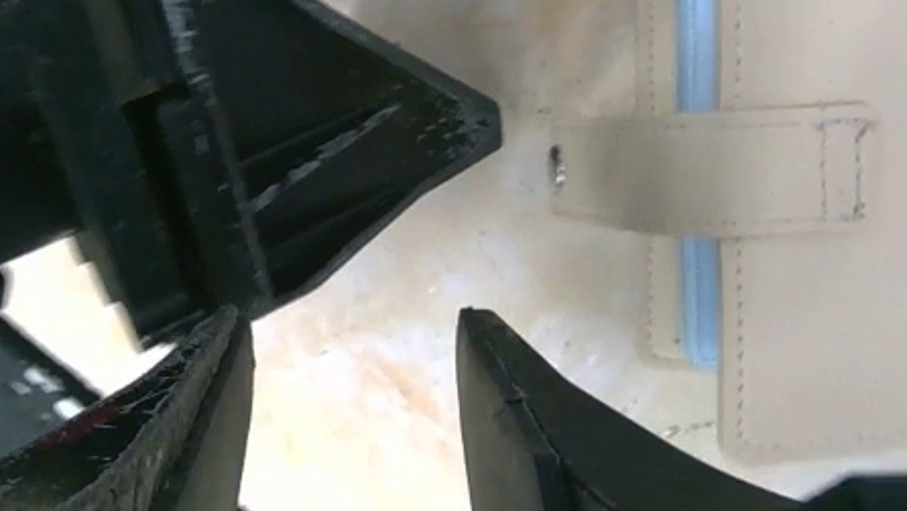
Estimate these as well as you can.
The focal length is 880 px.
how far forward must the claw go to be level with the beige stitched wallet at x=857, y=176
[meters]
approximately 0.021 meters

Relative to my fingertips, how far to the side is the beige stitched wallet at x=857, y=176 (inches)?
right: 3.4 inches

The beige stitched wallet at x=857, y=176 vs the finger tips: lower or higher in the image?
higher

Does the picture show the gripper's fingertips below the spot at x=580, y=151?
yes

